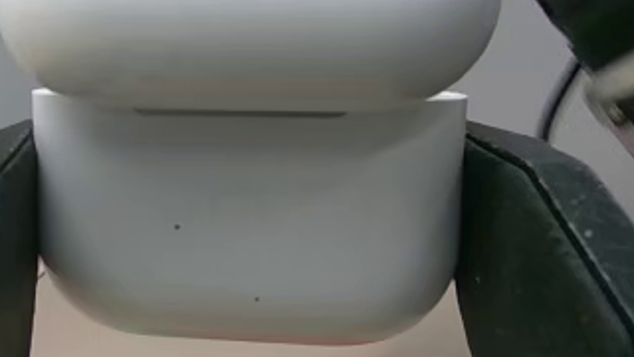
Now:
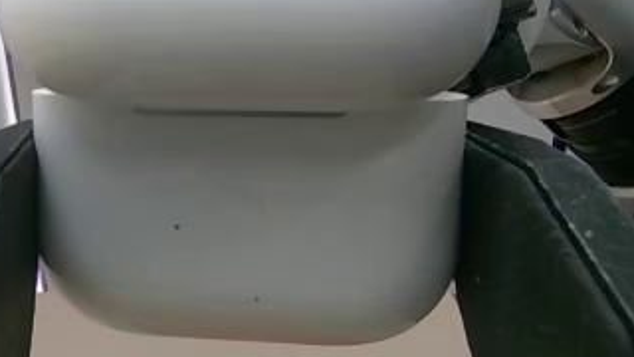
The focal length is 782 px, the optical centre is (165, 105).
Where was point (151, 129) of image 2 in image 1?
moved
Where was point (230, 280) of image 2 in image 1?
moved
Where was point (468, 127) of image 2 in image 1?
on the gripper
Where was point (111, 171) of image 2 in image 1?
moved
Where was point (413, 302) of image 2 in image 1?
on the gripper
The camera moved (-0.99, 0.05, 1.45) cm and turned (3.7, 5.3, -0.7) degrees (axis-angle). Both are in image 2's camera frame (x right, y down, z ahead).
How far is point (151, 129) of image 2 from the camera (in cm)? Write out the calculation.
In image 1: it moved, so can't triangulate
Estimated depth ≈ 8.8 cm
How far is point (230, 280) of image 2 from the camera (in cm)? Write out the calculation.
In image 1: it moved, so can't triangulate
Estimated depth ≈ 8.9 cm
